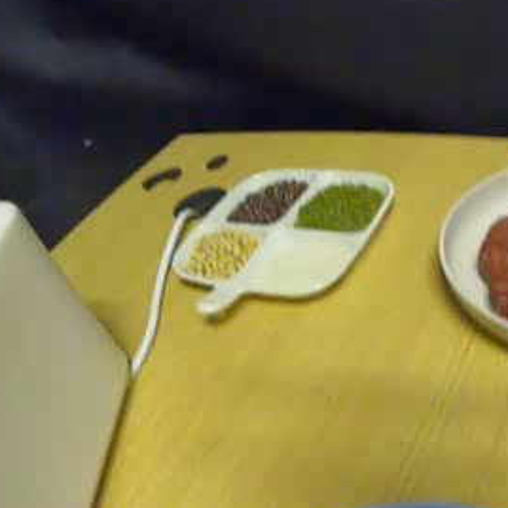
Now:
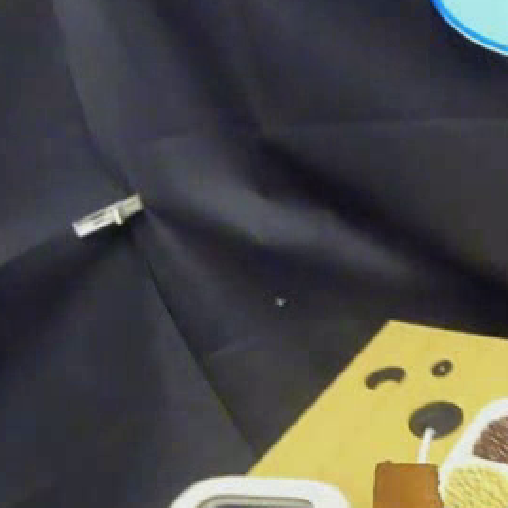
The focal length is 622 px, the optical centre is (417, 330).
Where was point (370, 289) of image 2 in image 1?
[161, 109]
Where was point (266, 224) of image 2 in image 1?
[62, 66]
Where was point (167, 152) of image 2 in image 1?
out of view
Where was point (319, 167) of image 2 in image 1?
[101, 0]
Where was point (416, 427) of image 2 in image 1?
[178, 211]
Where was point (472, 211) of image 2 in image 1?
[237, 12]
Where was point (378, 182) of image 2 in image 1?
[152, 2]
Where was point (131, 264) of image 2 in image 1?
out of view
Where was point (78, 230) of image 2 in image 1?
out of view
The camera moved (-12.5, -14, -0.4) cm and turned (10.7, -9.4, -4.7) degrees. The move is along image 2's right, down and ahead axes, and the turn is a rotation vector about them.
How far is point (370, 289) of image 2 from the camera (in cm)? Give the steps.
Match in image 1: (161, 109)
Lens distortion: too large to triangulate
Estimated depth ≈ 80.2 cm
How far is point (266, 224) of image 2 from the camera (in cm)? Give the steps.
Match in image 1: (62, 66)
Lens distortion: too large to triangulate
Estimated depth ≈ 80.0 cm
